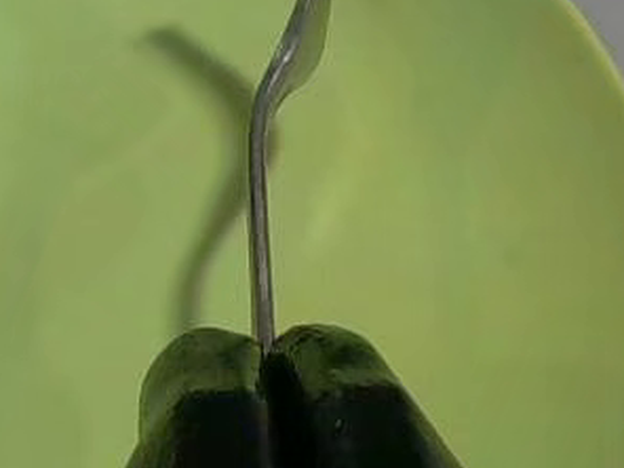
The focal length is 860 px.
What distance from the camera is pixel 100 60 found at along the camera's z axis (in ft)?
0.53

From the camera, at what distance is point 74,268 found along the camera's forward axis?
0.456ft

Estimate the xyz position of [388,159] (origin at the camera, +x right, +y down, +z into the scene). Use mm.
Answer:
(12, -12, 139)

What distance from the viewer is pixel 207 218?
0.14 metres

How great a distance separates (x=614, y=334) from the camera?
0.11 metres

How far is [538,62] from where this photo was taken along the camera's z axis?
0.14 m

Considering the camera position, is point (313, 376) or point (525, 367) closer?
point (313, 376)

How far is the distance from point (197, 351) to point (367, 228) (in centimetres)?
4.9

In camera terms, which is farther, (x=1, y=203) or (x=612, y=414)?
(x=1, y=203)

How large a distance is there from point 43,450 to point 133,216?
0.04 meters

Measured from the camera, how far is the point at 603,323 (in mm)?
113

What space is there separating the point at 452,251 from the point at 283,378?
0.04m

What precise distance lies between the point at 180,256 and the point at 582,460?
0.07m

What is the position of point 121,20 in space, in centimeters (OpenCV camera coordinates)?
(-3.7, -4.1, 16.4)

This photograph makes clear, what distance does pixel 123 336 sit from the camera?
13.0 cm

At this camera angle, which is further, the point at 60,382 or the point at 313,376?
the point at 60,382

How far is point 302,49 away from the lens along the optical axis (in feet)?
0.47
